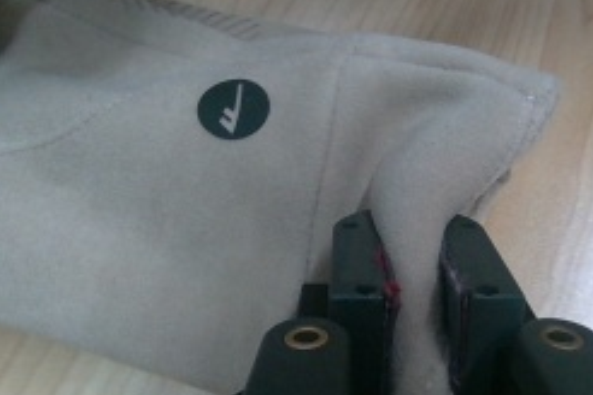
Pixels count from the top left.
**Question:** What gripper opening do I need for the little round logo?
**Answer:** around 0.018 m

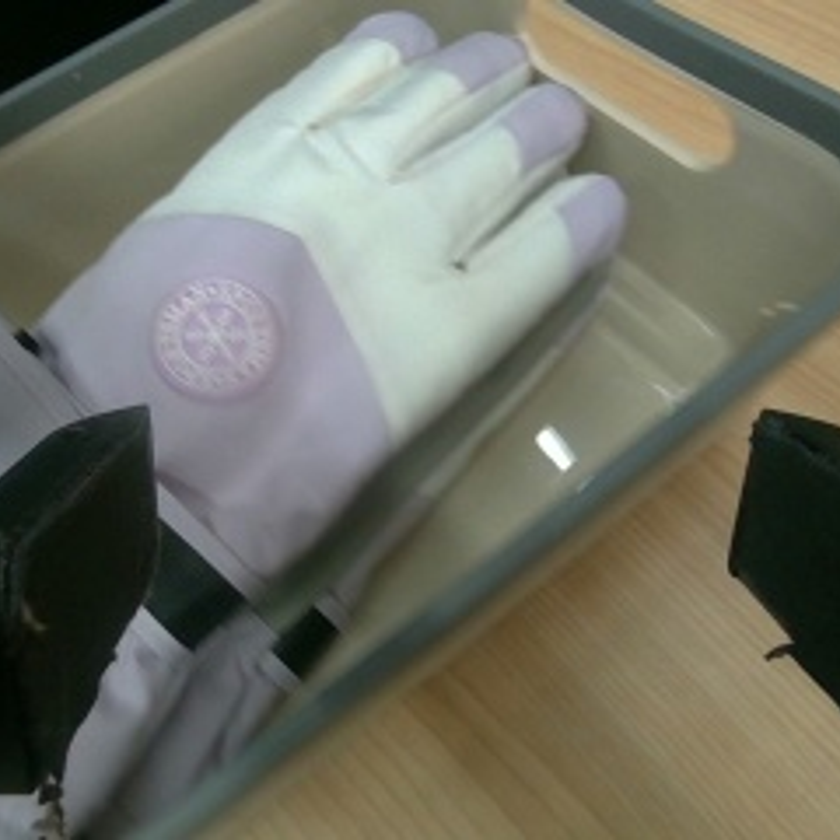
**Question:** What gripper opening do I need for the round lilac badge?
**Answer:** around 0.028 m

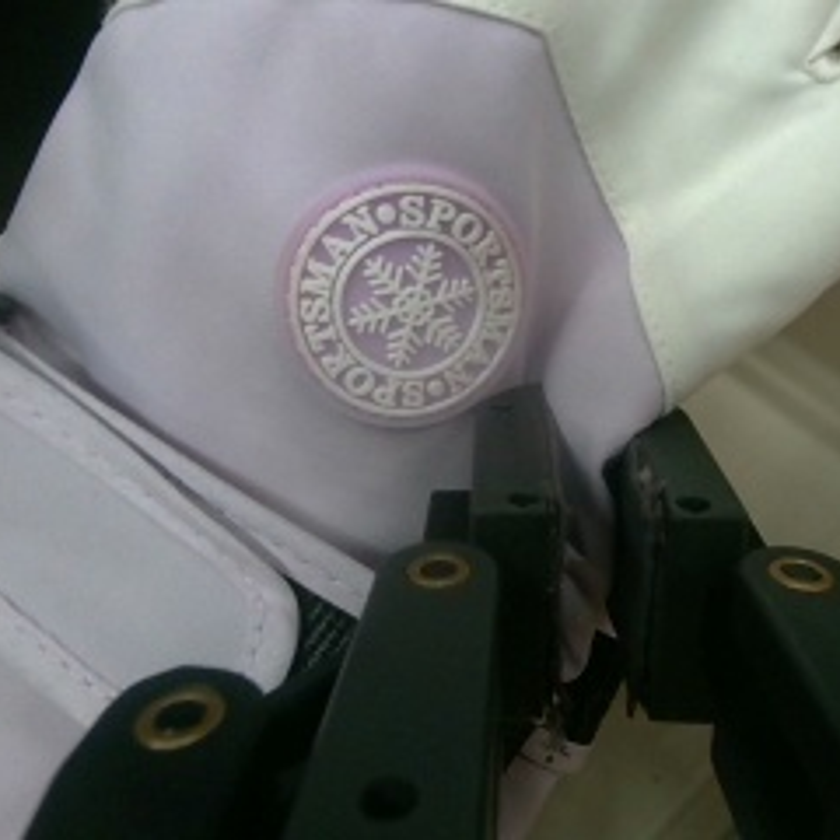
**Question:** What gripper opening do I need for the round snowflake emblem?
**Answer:** around 0.029 m

